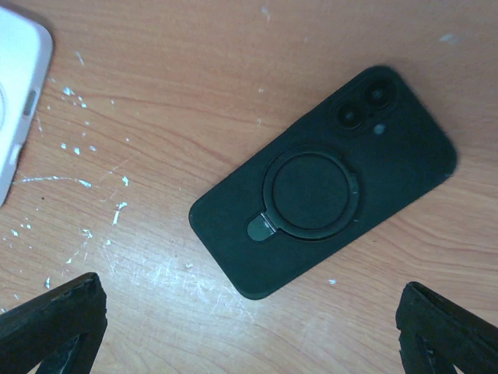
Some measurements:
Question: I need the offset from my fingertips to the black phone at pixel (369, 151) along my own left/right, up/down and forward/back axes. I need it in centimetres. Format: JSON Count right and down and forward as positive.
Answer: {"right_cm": 6.4, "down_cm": -1.2, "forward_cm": 8.9}

